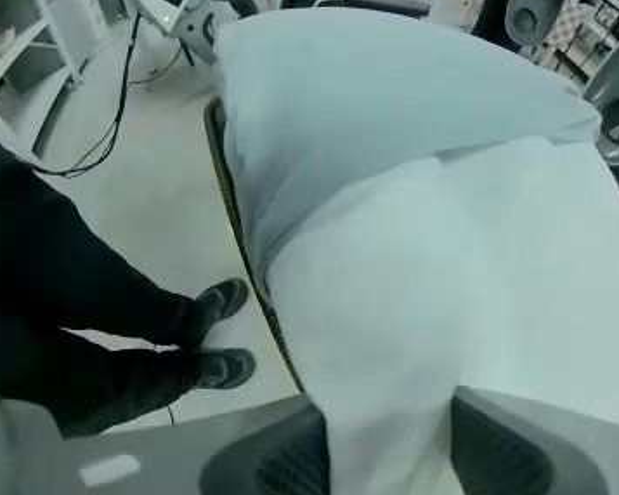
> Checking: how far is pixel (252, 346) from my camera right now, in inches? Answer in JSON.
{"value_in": 34.9}
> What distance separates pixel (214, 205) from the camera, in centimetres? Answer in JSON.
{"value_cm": 113.9}
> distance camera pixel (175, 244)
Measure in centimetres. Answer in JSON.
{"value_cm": 109.0}
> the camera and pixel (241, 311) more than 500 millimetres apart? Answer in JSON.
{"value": true}
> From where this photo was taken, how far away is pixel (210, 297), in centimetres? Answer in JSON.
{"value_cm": 87.8}
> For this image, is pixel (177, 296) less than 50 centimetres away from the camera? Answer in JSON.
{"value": false}
